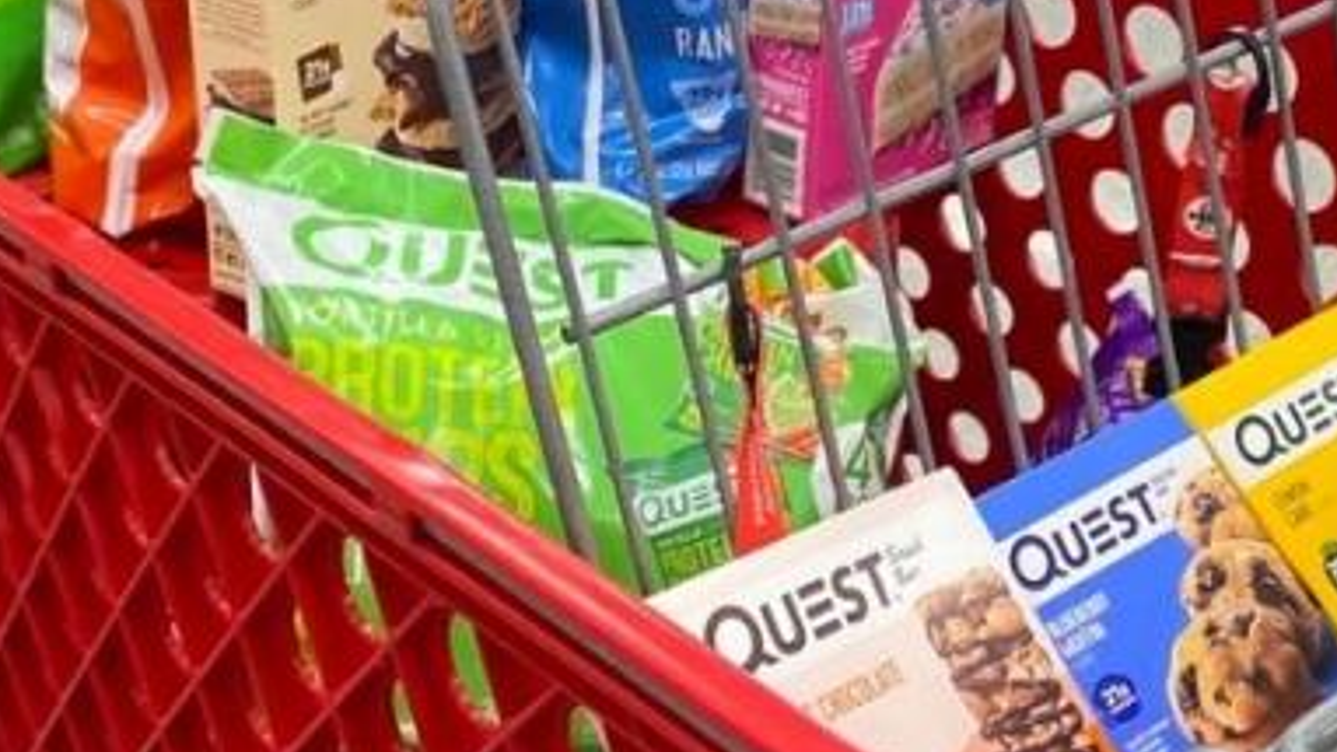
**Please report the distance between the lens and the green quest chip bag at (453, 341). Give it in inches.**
about 29.9 inches

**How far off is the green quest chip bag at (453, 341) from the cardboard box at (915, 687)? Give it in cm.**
about 15.0 centimetres

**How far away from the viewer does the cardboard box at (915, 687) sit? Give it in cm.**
about 68.5 centimetres

